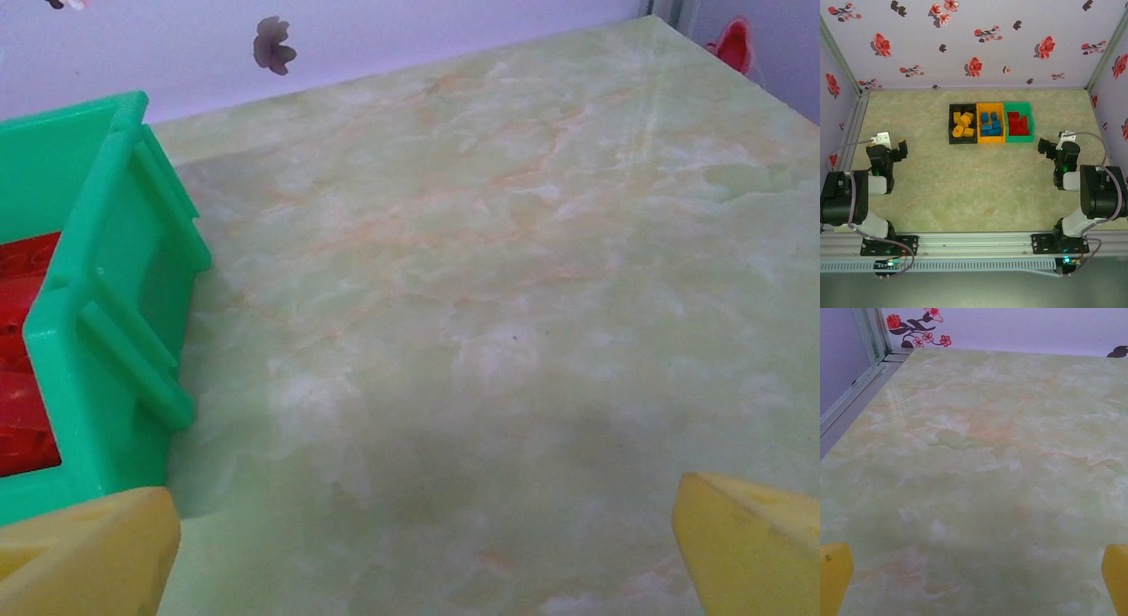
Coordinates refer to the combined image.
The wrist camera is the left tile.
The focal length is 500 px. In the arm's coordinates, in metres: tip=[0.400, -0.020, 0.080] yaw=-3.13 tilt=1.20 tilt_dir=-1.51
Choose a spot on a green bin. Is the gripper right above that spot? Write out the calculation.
Green bin: pixel (109, 333)
Going straight down, the gripper lands at: (453, 600)
Error right in the picture ≈ -0.090 m
Error up in the picture ≈ 0.056 m
Picture right, in the arm's axes = (cos(yaw), sin(yaw)) = (cos(-3.13), sin(-3.13)) = (-1.000, -0.012)
Picture up, in the arm's axes = (-sin(yaw), cos(yaw)) = (0.012, -1.000)
Move = error right * picture right + error up * picture up = -0.090 * (-1.000, -0.012) + 0.056 * (0.012, -1.000) = (0.091, -0.055) m
New position = tip + move = (0.400, -0.020) + (0.091, -0.055) = (0.491, -0.075) m
Distance to move = sqrt(0.091^2 + (-0.055)^2) = 0.106 m
Lined up (within 0.02 m)? 0.106 >= 0.02, so no
